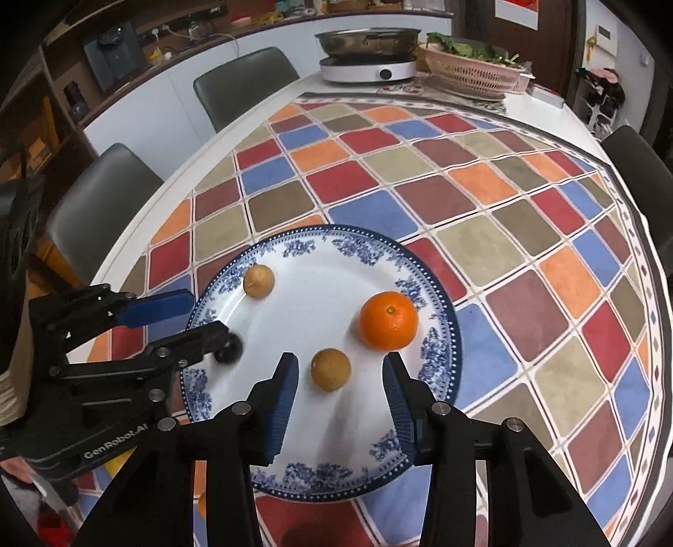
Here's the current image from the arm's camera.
> Hooking the blue-and-white plate at (441, 312) and towing it rightward across the picture would take it which way, toward the centre or away from the centre?
[A] away from the centre [B] toward the centre
[A]
> If this photo were rotated 90 degrees counterclockwise, would the blue-and-white plate at (441, 312) end up nearer the bottom or top?
[A] top [B] bottom
[A]
